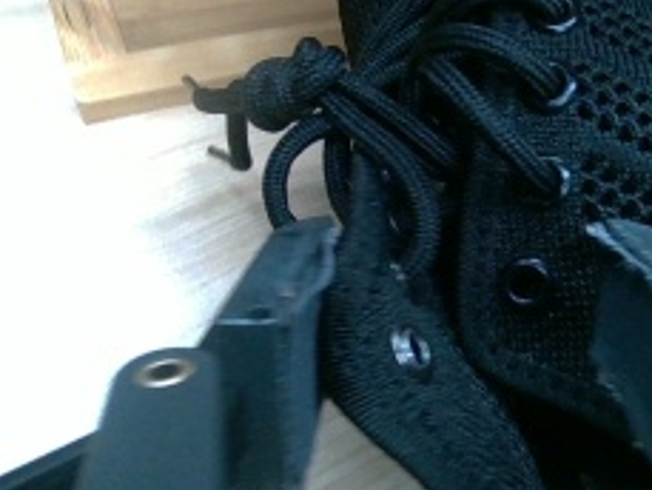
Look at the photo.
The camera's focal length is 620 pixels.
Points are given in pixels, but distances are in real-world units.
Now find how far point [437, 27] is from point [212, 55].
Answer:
12.4 centimetres.
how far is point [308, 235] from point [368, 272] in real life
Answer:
1.2 centimetres.
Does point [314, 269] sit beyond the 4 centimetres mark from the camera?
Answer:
Yes.
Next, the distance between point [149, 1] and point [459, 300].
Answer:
19.4 centimetres.
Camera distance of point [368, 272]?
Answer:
10.4 centimetres.
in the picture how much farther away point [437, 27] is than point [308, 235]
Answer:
2.6 centimetres.
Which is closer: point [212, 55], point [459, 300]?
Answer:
Point [459, 300].
